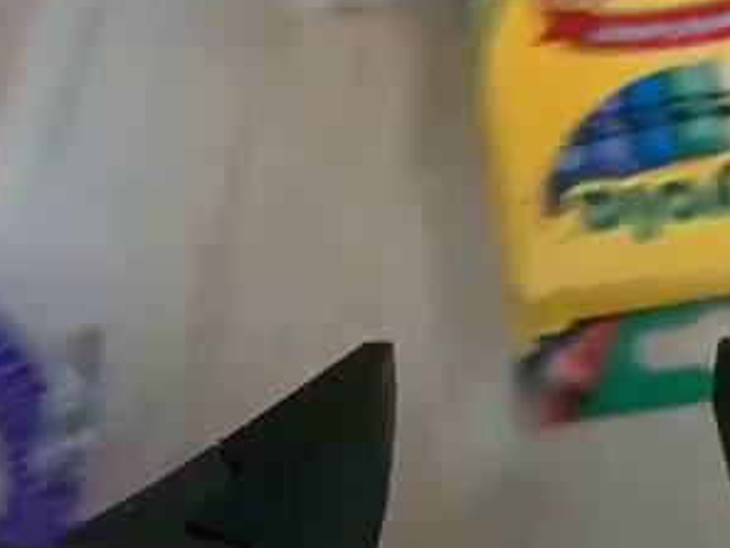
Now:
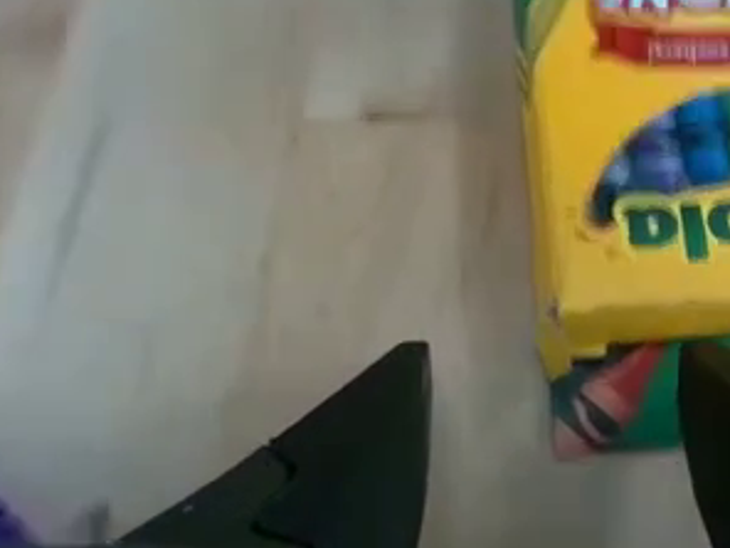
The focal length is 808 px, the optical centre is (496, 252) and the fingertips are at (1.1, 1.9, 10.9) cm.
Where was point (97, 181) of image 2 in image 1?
[91, 61]
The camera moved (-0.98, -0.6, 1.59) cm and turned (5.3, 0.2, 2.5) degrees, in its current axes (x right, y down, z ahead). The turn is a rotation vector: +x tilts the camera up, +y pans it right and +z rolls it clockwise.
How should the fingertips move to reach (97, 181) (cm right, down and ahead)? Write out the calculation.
Same point in image 1: (91, 61)
Lens distortion: small
Without the rotation = (91, 61) rotated by (-5.3, -0.2, -2.5) degrees = (88, 156)
Disparity in y = 156 - 181 = -25 px
Pixels from centre = 156 - 252 = -96 px
Depth = (focal length * move down - pixels from centre * move ahead) / disparity = (808 * (-0.6) - (-96) * 1.59) / (-25) = (-484.8 - (-152.64)) / (-25) = -332.16 / (-25) = 13.3 cm
Right of the camera = (x - centre x) * depth / focal length = (97 - 496) * 13.3 / 808 = -6.6 cm
Down from the camera = (y - centre y) * depth / focal length = (181 - 252) * 13.3 / 808 = -1.2 cm
Offset = (right, down, depth) - fingertips = (-6.6, -1.2, 13.3) - (1.1, 1.9, 10.9) = (-7.7, -3.1, 2.4) cm
Between the fingers? no
